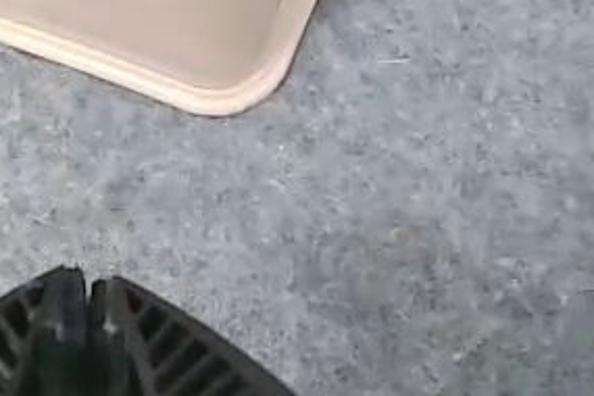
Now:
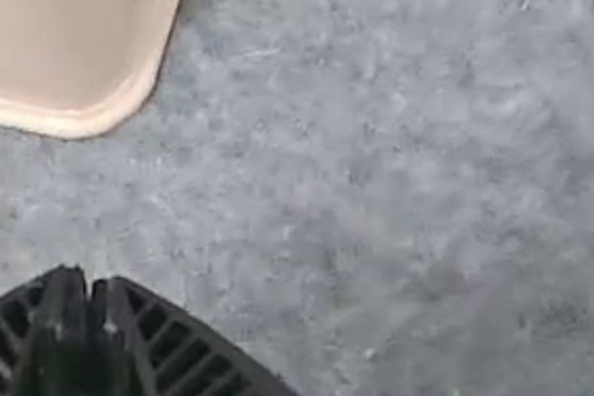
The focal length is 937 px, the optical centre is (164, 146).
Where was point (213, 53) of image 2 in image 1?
[345, 52]
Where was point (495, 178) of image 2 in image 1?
out of view
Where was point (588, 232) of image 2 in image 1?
out of view
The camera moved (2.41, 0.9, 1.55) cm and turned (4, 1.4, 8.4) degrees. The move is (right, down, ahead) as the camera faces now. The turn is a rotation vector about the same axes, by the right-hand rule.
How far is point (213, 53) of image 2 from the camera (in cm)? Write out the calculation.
Same point in image 1: (345, 52)
Lens distortion: small
Without the rotation = (345, 52) rotated by (-4, -1.4, -8.4) degrees = (310, 94)
Shift in x = 310 − 213 = 97 px
Pixels from centre = 310 − 164 = 146 px
Depth = (focal length × move right − pixels from centre × move ahead) ÷ shift = (937 × 2.41 − 146 × 1.55) ÷ 97 = (2258.17 − 226.3) ÷ 97 = 2031.87 ÷ 97 = 20.9 cm
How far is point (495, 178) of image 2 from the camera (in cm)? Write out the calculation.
Same point in image 1: out of view, so can't triangulate
Depth ≈ 19.2 cm
